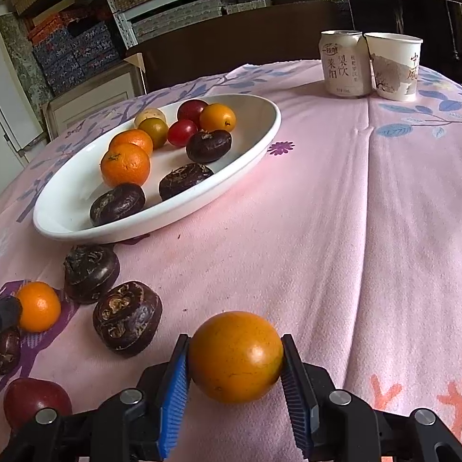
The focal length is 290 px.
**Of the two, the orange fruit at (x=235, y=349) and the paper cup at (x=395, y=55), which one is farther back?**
paper cup

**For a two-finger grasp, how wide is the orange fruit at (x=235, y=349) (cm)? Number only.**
3.5

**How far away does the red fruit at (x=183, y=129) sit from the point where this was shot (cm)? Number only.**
27.1

